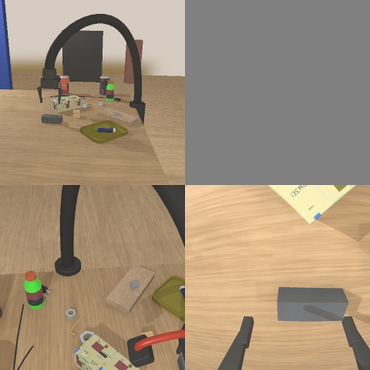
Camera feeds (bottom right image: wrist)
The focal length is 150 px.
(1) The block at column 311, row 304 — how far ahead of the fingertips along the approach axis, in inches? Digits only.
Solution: 1.8
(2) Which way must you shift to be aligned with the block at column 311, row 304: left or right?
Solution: right
